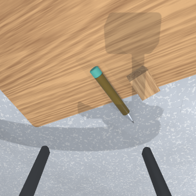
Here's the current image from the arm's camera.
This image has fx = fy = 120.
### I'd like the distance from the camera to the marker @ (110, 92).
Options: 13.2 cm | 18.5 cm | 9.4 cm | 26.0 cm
18.5 cm

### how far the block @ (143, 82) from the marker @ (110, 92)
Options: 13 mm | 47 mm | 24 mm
47 mm

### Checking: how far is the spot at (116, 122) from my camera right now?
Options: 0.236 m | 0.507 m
0.236 m

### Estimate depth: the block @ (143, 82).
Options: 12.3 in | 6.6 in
6.6 in

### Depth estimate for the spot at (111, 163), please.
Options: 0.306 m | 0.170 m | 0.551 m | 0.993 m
0.306 m

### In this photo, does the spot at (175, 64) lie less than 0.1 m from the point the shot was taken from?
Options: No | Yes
No

